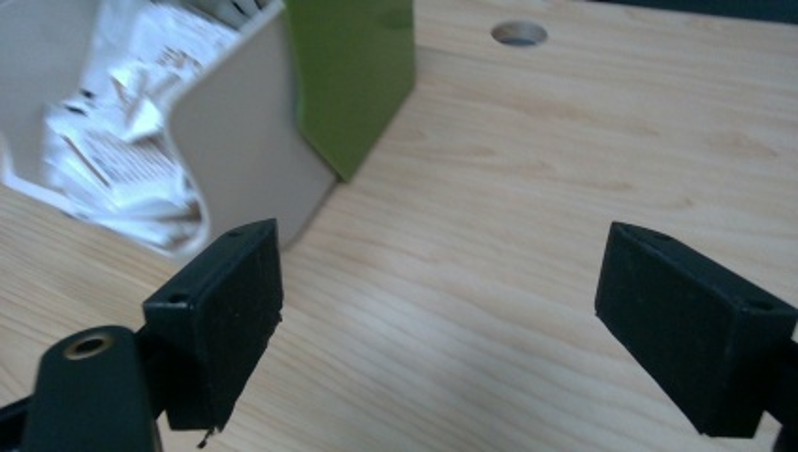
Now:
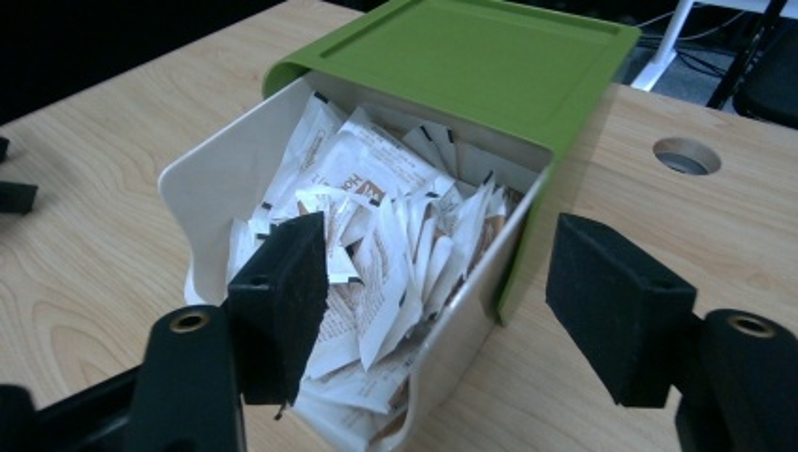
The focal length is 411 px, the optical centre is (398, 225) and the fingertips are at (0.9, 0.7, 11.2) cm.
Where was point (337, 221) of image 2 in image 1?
[151, 87]
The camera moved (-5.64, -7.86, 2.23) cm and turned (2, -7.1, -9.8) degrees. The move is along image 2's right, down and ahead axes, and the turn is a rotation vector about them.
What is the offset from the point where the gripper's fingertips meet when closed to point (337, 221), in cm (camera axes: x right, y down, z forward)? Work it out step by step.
In image 1: (151, 87)
Lens distortion: small
Corrected for the turn = (151, 87) rotated by (-2, 7.1, 9.8) degrees = (241, 77)
Shift in y = 77 − 221 = -144 px
Pixels from centre = 77 − 225 = -148 px
Depth = (focal length × move down − pixels from centre × move ahead) / shift = (411 × (-7.86) − (-148) × 2.23) / (-144) = (-3230.46 − (-330.04)) / (-144) = -2900.42 / (-144) = 20.1 cm
Right of the camera = (x − centre x) × depth / focal length = (337 − 398) × 20.1 / 411 = -3.0 cm
Down from the camera = (y − centre y) × depth / focal length = (221 − 225) × 20.1 / 411 = -0.2 cm
Offset = (right, down, depth) − fingertips = (-3.0, -0.2, 20.1) − (0.9, 0.7, 11.2) = (-3.9, -0.9, 8.9) cm
Would the fingertips close on that exact spot? no
